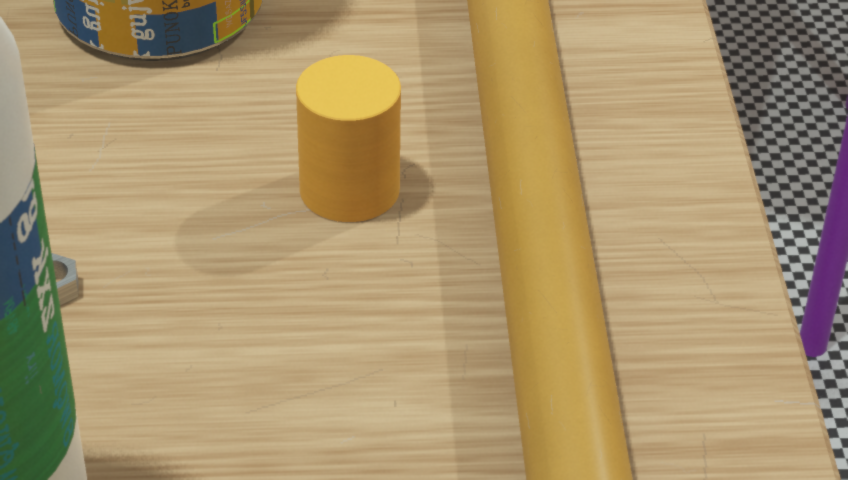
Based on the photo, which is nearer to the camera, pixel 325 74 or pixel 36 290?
pixel 36 290

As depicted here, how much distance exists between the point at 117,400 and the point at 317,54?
15.1 centimetres

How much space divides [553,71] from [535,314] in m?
0.101

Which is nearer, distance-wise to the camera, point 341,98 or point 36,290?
point 36,290

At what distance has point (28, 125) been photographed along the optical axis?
36.4 centimetres

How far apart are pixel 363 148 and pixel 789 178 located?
1.532 metres

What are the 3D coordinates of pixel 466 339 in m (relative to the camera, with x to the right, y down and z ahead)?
(0.011, 0.026, 0.497)

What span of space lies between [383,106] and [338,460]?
3.92 inches

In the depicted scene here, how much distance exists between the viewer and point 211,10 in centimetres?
57.1

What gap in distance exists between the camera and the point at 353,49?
588 mm

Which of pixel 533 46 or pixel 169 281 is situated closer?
pixel 169 281

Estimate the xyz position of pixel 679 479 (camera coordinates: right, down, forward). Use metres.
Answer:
(0.062, 0.058, 0.464)

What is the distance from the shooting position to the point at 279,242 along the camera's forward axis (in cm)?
52.3

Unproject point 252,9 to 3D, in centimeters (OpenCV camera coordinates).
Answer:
(-5.3, -7.1, 58.8)

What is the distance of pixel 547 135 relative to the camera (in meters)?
0.520

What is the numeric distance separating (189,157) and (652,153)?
134 mm

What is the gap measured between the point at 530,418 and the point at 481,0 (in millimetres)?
166

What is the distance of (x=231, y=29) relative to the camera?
58.2 centimetres

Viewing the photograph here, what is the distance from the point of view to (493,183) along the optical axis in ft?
1.701

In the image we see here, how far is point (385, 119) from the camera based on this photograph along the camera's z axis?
0.510 meters

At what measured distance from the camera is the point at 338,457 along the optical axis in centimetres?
46.7

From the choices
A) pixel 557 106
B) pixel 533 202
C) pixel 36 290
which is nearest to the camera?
pixel 36 290

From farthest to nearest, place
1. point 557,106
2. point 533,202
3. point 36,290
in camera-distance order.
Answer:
point 557,106 → point 533,202 → point 36,290
